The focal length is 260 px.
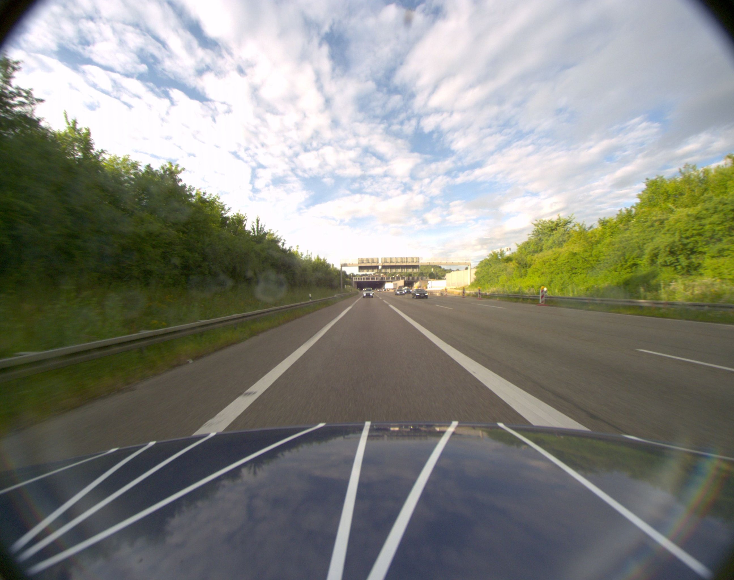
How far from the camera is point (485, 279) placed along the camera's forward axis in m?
47.5

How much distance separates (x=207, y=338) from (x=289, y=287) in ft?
77.4

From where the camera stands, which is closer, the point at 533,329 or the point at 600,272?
the point at 533,329

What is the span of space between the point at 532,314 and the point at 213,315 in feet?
52.5

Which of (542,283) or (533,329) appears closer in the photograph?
(533,329)

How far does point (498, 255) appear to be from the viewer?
4751 cm

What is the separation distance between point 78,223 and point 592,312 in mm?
23581

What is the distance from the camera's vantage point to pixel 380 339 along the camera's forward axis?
28.0 ft

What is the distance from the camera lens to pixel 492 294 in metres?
34.4

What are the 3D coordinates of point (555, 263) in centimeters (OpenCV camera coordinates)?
(1997, -313, 2754)

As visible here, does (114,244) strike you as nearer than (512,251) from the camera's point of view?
Yes

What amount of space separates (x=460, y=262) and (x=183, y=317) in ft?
197

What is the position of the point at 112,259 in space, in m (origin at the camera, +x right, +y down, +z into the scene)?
(-10.23, -1.33, 10.32)

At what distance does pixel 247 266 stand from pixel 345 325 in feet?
32.9

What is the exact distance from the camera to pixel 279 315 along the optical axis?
44.4 feet

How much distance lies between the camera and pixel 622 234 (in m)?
21.2

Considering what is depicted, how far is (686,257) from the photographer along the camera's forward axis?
17424 mm

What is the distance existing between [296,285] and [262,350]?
89.4 feet

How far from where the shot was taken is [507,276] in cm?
4013

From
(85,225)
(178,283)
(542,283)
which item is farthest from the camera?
(542,283)

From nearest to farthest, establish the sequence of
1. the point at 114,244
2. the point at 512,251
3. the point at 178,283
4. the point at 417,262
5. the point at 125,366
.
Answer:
the point at 125,366 → the point at 114,244 → the point at 178,283 → the point at 512,251 → the point at 417,262

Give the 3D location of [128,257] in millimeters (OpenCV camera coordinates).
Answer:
(-10273, -1528, 11046)

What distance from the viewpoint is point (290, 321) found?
13624mm
